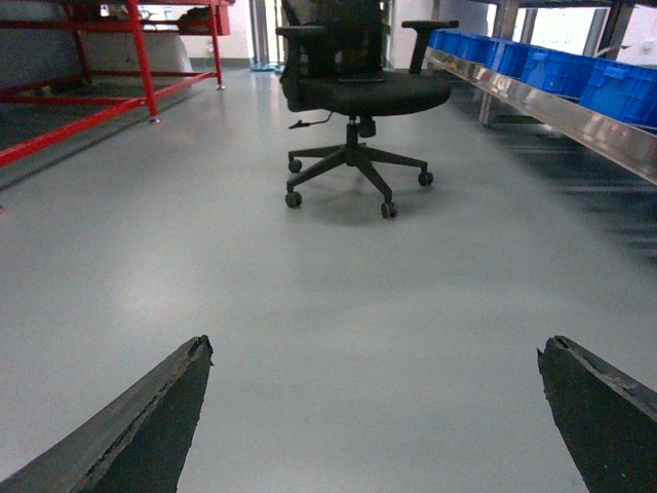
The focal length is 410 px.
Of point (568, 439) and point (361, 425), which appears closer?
point (568, 439)

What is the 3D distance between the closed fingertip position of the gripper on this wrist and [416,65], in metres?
1.768

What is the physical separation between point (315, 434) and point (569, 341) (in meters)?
0.726

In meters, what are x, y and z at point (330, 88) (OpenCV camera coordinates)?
(-0.018, -0.538, 1.320)

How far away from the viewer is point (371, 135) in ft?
5.184

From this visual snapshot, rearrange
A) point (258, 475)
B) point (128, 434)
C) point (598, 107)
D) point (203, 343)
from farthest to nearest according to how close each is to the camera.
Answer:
1. point (598, 107)
2. point (258, 475)
3. point (203, 343)
4. point (128, 434)

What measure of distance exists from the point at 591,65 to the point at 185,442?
1.939 m

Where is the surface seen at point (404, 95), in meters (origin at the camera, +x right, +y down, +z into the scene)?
(0.230, -0.533, 1.357)

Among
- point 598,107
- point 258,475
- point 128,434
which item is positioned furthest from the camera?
point 598,107

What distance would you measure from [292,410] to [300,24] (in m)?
1.364

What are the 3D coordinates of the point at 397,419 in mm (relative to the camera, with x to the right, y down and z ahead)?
(117, 309, 769)

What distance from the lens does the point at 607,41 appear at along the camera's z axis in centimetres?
235.9

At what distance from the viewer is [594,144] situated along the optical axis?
129.0 centimetres

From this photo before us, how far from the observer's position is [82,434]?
7.0 centimetres

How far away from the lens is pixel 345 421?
0.767m

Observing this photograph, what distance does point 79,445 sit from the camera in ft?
0.221

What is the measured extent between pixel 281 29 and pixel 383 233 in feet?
2.449

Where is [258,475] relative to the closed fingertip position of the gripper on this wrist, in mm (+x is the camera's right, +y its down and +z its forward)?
(-137, 342, 576)

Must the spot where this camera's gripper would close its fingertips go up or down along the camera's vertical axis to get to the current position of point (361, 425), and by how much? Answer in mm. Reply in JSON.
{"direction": "down", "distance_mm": 293}

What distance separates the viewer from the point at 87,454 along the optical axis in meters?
0.065

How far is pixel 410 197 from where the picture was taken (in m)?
1.669

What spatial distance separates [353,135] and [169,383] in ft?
5.448

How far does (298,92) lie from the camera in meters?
1.420

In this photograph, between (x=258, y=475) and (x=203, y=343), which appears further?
(x=258, y=475)

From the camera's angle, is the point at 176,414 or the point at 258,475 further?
the point at 258,475

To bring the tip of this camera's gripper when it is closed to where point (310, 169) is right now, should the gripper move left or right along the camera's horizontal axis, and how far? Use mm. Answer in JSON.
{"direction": "left", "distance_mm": 107}

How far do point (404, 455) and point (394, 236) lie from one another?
2.616 feet
